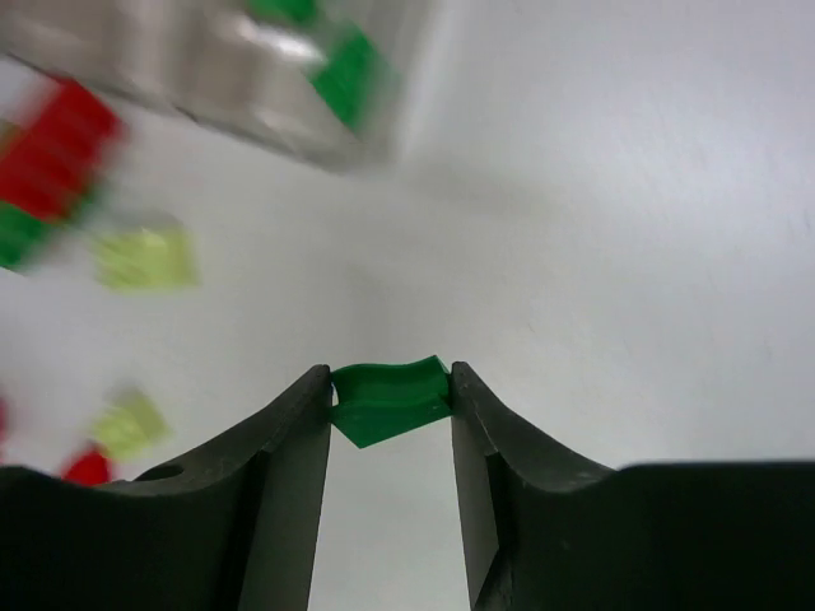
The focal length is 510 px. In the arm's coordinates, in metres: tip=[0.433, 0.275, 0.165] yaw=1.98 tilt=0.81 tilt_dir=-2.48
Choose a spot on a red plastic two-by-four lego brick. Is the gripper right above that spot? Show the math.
Red plastic two-by-four lego brick: at (49, 162)
Where the gripper would land: (392, 374)
Gap right in the image ≈ -0.192 m
Gap up in the image ≈ 0.083 m
Image right, in the arm's axes = (cos(yaw), sin(yaw)) = (cos(1.98), sin(1.98)) = (-0.398, 0.917)
Image up, in the arm's axes = (-sin(yaw), cos(yaw)) = (-0.917, -0.398)
Move = gap right × image right + gap up × image up = -0.192 × (-0.398, 0.917) + 0.083 × (-0.917, -0.398) = (0.000, -0.209) m
New position = tip + move = (0.433, 0.275) + (0.000, -0.209) = (0.433, 0.066) m
Distance to move = √(0.000² + (-0.209)²) = 0.209 m
Lined up (within 0.02 m)? 0.209 ≥ 0.02, so no
